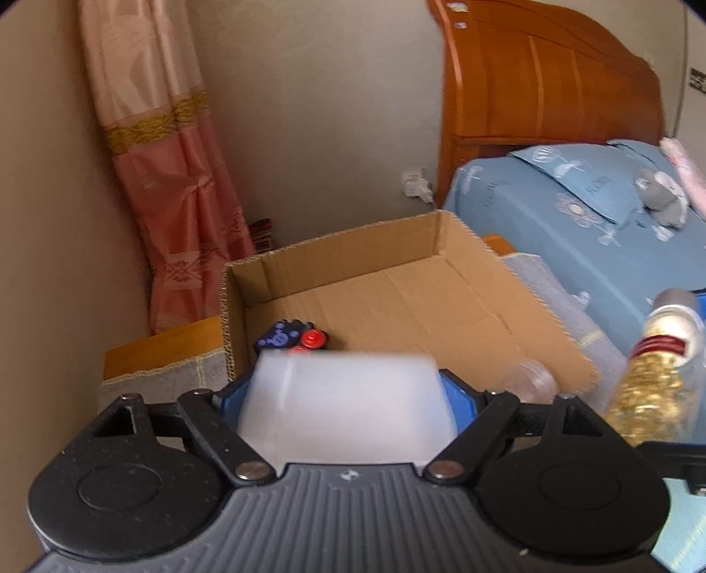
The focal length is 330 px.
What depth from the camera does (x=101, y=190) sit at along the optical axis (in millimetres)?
474

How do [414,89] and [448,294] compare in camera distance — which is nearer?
[448,294]

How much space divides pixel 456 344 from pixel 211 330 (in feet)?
0.838

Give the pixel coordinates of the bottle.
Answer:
[653, 373]

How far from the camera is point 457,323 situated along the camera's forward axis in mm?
311

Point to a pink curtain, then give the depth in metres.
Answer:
[172, 175], 0.552 metres

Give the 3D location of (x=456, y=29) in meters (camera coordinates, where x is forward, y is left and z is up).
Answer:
(0.674, -0.307, 0.768)

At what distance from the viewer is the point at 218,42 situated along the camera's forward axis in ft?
2.058

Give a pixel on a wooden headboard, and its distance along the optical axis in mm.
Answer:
[528, 87], 808 mm

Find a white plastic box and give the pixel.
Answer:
[344, 406]

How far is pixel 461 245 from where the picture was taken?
0.342 metres

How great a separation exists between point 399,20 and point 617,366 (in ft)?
3.353

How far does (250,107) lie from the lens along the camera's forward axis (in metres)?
0.786

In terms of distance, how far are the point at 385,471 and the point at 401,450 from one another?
0.044 m

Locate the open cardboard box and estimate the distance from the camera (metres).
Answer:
[398, 304], 0.338 metres

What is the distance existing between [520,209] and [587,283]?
0.256m

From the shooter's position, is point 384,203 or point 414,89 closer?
point 414,89

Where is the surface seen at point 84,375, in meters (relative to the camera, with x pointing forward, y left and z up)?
(0.328, 0.357, -0.107)

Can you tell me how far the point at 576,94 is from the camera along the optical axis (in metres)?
0.862

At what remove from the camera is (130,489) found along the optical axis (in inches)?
1.78

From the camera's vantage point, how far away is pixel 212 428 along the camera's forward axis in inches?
2.92
